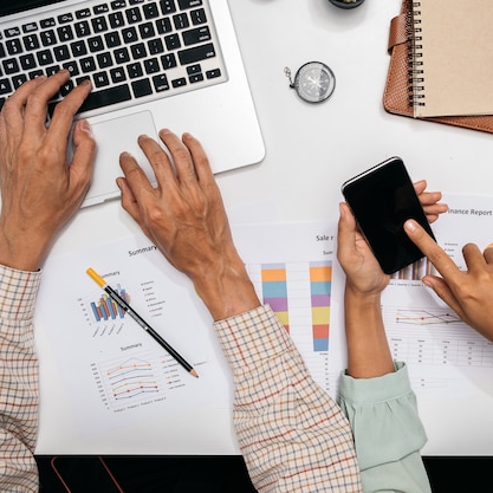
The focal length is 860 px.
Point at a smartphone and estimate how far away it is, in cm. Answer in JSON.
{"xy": [387, 212], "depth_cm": 94.7}
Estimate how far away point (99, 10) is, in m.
0.92
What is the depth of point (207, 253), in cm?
95.6
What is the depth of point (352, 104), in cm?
96.7
